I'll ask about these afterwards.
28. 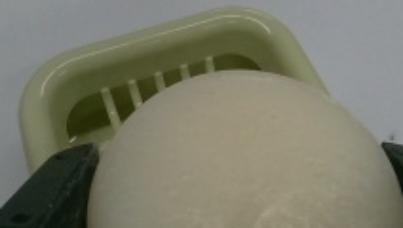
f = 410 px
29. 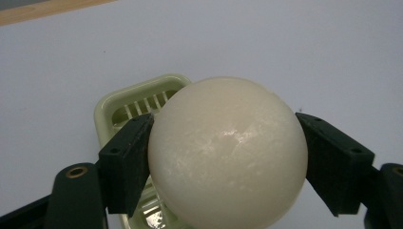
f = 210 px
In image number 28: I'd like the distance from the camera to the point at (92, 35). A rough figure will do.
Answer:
7 in
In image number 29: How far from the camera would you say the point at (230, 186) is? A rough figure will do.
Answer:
3 in
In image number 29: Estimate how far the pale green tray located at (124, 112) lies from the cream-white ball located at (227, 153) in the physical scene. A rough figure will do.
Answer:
5 in
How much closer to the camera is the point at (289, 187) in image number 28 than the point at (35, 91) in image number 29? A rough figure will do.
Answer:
5 in
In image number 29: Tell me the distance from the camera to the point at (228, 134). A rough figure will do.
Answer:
3 in
